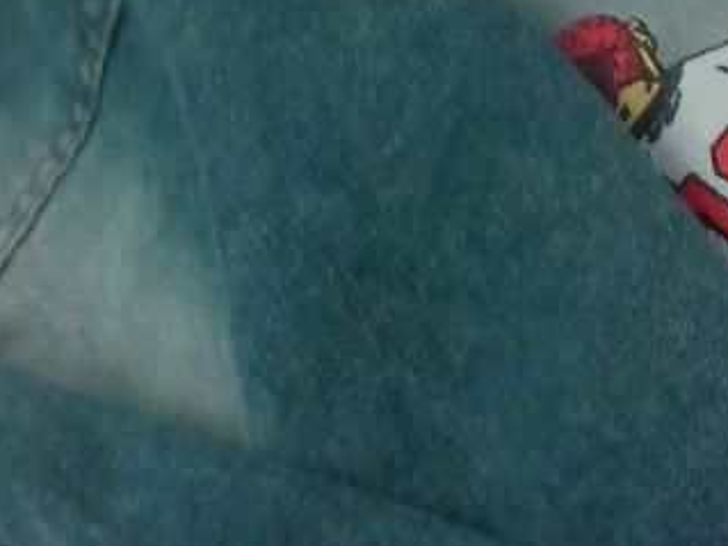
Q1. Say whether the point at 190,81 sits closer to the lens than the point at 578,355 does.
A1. Nope.

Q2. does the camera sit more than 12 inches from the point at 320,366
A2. Nope.

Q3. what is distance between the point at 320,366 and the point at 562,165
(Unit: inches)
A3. 2 inches.

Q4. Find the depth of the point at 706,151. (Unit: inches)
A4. 9 inches.

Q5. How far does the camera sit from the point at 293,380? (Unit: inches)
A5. 10 inches.

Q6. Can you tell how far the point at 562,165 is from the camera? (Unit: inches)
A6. 9 inches.

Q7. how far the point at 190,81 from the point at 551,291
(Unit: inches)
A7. 4 inches.

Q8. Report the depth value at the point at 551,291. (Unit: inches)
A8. 9 inches.

